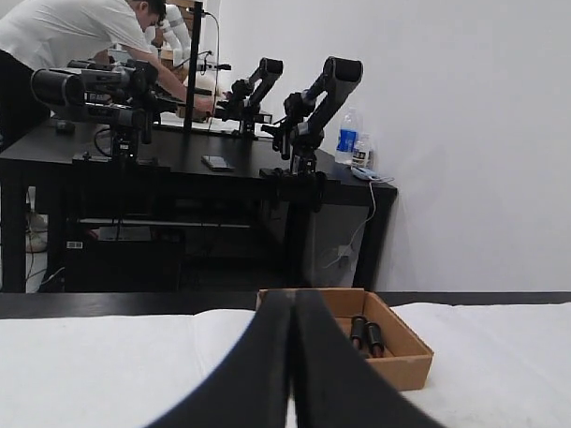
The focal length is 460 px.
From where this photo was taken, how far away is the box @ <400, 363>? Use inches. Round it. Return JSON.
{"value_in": 18}
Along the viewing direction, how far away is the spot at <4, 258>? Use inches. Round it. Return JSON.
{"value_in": 49}
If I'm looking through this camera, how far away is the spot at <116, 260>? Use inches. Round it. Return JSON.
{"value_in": 67}
